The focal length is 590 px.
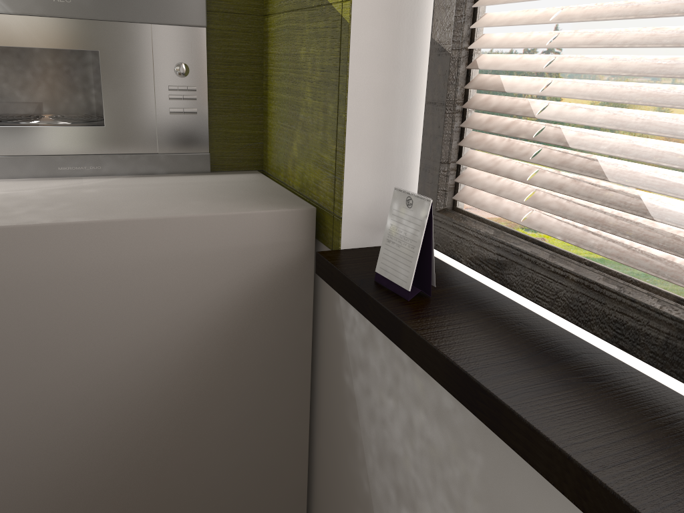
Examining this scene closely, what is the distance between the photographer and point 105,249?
114 cm

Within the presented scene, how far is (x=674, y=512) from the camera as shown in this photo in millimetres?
533

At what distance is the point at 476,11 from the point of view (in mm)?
1074

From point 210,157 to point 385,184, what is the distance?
2.00ft

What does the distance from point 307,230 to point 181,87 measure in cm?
56

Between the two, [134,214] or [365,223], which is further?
[365,223]

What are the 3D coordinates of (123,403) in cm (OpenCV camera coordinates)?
(-46, 31, 125)

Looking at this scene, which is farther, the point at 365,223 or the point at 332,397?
the point at 332,397

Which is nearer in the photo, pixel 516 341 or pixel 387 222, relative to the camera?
pixel 516 341

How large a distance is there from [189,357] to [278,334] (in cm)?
20

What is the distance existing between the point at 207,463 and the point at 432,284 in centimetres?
74

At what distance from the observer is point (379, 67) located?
45.5 inches

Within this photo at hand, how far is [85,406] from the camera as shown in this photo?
1.22m

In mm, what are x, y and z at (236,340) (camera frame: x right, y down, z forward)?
(-235, 187, 1314)

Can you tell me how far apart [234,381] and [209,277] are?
26 centimetres

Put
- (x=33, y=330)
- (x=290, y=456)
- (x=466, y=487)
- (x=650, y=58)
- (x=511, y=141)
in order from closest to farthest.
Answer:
(x=650, y=58) < (x=466, y=487) < (x=511, y=141) < (x=33, y=330) < (x=290, y=456)

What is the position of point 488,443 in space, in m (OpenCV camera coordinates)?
(0.20, 0.26, 0.82)

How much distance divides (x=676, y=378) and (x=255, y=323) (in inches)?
33.4

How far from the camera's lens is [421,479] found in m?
1.01

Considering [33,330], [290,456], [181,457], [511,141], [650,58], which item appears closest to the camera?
[650,58]

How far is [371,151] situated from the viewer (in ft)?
3.94

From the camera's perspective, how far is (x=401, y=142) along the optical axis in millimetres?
1223

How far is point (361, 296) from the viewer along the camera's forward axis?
3.39 feet
